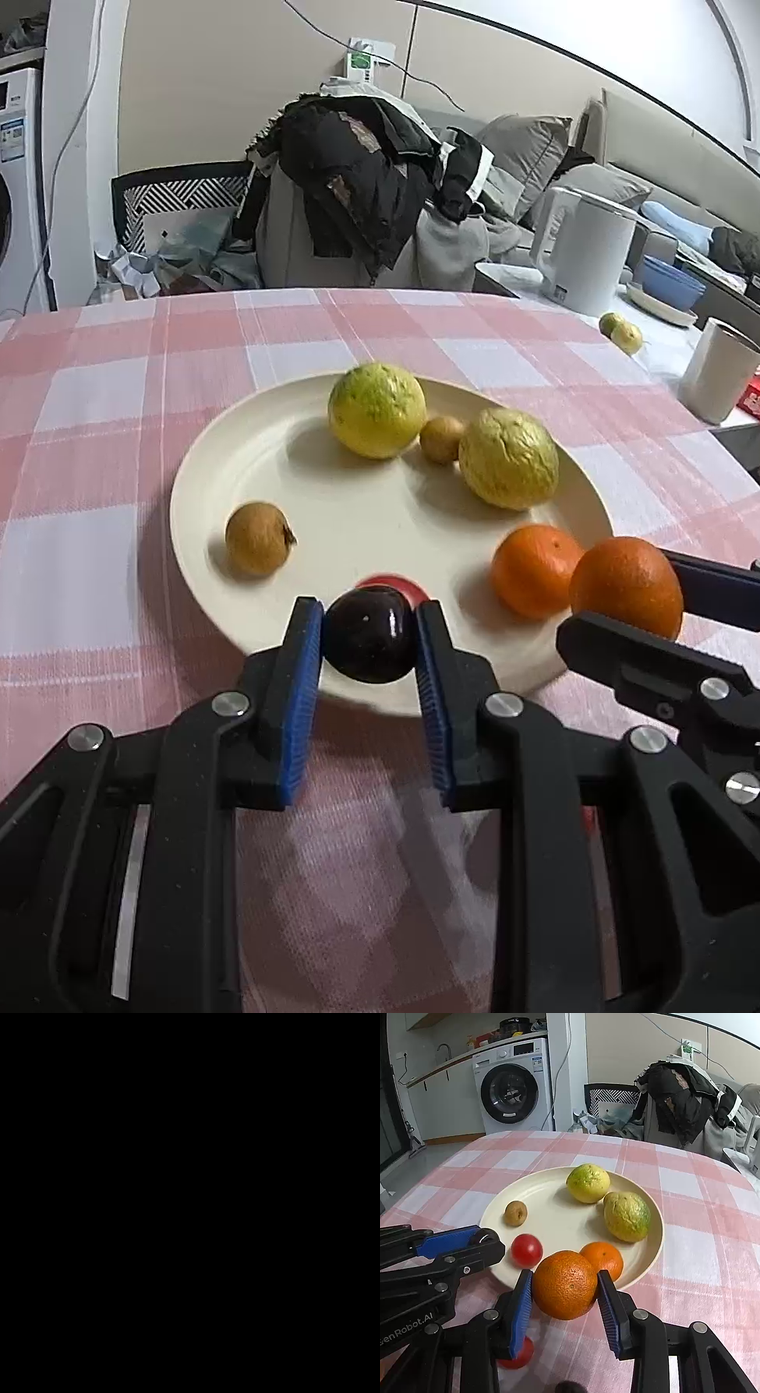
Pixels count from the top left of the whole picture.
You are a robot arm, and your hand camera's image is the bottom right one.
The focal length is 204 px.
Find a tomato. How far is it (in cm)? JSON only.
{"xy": [526, 1250], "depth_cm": 17.9}
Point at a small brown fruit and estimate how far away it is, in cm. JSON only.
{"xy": [516, 1213], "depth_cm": 22.1}
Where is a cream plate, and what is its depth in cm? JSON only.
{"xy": [551, 1223], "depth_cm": 23.6}
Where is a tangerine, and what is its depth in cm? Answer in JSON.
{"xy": [603, 1260], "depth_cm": 16.0}
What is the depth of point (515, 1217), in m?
0.221
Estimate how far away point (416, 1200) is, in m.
0.308
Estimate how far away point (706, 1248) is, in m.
0.197
